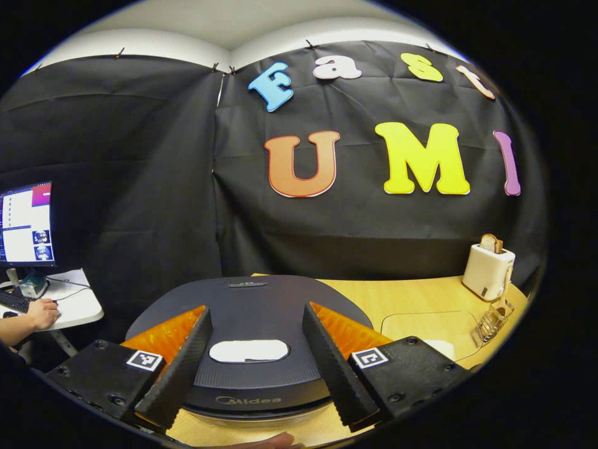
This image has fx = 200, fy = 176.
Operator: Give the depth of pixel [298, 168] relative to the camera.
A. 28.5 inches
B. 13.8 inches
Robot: A
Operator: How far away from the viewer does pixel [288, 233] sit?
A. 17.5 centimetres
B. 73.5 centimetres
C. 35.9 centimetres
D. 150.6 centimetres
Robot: B
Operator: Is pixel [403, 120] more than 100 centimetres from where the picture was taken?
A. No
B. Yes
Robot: A
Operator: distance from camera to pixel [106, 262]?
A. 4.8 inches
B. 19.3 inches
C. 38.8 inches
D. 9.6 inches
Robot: B
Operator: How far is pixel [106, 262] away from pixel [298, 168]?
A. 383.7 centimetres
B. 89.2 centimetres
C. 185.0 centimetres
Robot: B
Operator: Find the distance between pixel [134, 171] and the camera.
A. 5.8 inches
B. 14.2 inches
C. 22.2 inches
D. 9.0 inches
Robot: C
